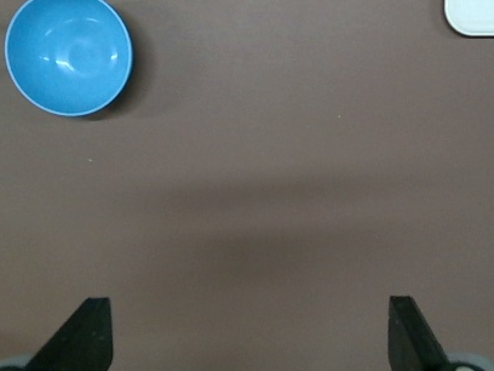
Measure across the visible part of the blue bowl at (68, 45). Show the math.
Real span ≈ 13.0 cm
Edge pixels: (5, 52), (131, 52)
Span in the image = 131 - 5 = 126 px
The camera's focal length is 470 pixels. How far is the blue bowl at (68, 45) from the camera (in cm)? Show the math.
Depth = focal length × real span / span in the image = 470 × 13.0 / 126 = 48.5 cm
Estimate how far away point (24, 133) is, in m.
0.558
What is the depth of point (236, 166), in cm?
56.5
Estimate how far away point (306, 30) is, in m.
0.549
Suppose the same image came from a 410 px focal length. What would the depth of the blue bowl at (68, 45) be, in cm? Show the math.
Depth = focal length × real span / span in the image = 410 × 13.0 / 126 = 42.3 cm
